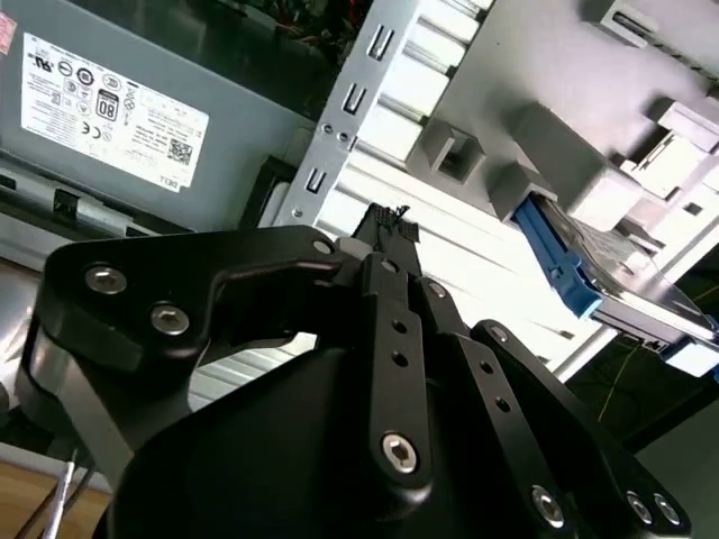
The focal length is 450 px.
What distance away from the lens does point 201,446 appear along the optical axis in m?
0.060

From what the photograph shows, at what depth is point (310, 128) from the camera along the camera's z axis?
19.2 centimetres

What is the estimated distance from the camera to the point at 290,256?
10.2 centimetres

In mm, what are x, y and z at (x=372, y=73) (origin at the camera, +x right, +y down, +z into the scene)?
(5, -72, 165)

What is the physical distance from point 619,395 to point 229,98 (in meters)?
1.844

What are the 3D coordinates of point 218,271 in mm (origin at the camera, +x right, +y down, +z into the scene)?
(-27, 1, 88)

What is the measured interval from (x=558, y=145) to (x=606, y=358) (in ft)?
4.950

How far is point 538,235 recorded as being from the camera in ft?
0.972

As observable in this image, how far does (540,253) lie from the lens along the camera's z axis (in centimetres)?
28.3

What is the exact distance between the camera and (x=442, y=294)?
125 mm

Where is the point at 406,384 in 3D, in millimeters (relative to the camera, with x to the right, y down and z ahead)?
(9, 21, 78)

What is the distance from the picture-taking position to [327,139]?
0.179 metres

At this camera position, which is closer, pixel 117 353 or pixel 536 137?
pixel 117 353

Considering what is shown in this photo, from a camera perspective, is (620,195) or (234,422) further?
(620,195)

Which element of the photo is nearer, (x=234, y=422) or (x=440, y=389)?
(x=234, y=422)

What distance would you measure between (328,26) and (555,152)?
16.8 cm

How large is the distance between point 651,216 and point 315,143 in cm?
32.3

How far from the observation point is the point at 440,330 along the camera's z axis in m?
0.108

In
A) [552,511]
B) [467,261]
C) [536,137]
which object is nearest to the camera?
[552,511]

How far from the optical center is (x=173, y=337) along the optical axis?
2.72 inches

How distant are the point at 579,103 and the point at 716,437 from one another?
1.773 meters

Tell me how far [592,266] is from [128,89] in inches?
9.84

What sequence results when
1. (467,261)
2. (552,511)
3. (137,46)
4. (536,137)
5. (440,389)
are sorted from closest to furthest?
(552,511)
(440,389)
(137,46)
(536,137)
(467,261)
